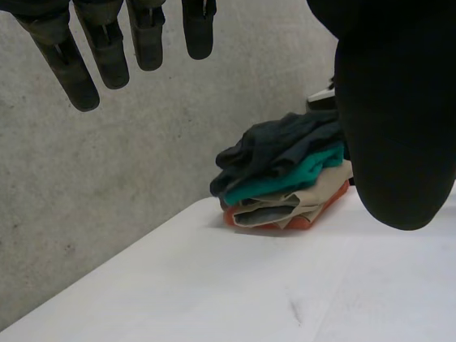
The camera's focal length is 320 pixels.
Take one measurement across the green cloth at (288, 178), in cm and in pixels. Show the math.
Physical span ≈ 24.1 cm
Endpoints: (228, 204), (342, 156)
Span in the image = sqrt((342 - 228)^2 + (204 - 156)^2) = 124 px
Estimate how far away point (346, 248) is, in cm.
48.6
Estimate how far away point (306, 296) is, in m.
0.409
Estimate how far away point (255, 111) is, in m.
1.310
